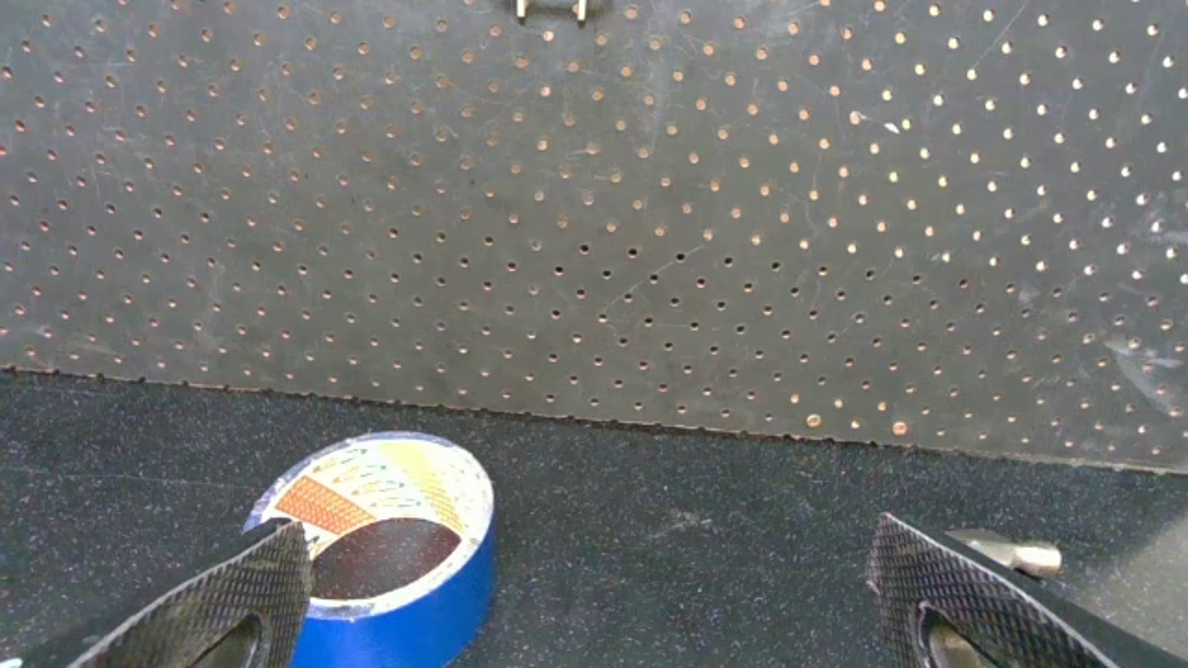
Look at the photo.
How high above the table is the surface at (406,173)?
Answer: ~13.4 centimeters
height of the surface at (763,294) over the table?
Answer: ~8.7 centimeters
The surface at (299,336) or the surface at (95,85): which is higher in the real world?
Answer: The surface at (95,85)
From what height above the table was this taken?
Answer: ~22.7 centimeters
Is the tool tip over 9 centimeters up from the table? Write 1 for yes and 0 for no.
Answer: 1
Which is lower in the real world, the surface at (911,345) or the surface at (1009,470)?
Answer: The surface at (1009,470)
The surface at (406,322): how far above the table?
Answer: ~5.3 centimeters
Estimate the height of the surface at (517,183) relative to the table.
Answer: ~13.4 centimeters
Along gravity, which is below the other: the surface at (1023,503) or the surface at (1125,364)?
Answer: The surface at (1023,503)
